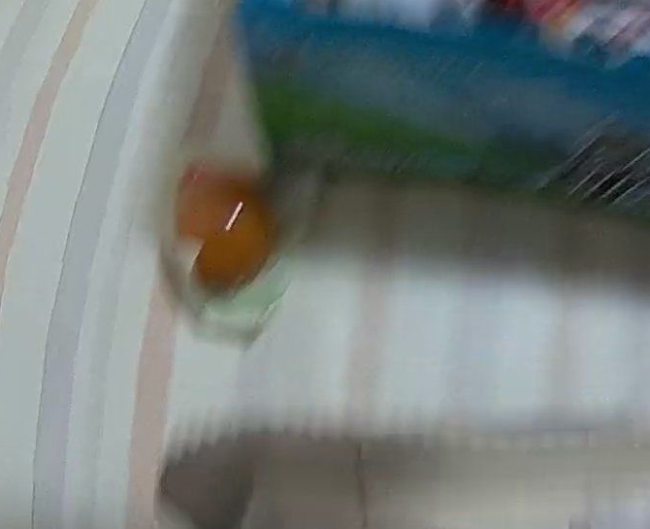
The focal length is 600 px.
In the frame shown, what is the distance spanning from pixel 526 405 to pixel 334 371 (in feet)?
0.285

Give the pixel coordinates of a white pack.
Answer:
(481, 453)

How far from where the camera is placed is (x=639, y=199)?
0.762 ft

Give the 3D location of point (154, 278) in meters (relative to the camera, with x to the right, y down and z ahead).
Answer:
(-0.078, 0.004, 0.267)

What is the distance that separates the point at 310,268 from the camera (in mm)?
268

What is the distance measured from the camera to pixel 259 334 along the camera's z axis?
0.260 m

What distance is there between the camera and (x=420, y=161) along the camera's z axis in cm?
24.0

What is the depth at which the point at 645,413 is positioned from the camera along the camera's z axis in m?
0.242

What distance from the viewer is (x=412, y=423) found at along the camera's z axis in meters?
0.248

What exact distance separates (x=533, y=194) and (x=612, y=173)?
0.044 m

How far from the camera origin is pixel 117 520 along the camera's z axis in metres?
0.237

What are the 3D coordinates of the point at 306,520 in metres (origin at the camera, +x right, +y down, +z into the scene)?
(-0.003, 0.036, 0.079)

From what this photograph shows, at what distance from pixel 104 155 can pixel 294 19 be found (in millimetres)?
172

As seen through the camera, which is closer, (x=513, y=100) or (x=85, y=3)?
(x=513, y=100)

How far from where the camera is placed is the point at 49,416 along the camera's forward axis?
9.87 inches

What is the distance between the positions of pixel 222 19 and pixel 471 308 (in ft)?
0.681

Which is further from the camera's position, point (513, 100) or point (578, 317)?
point (578, 317)
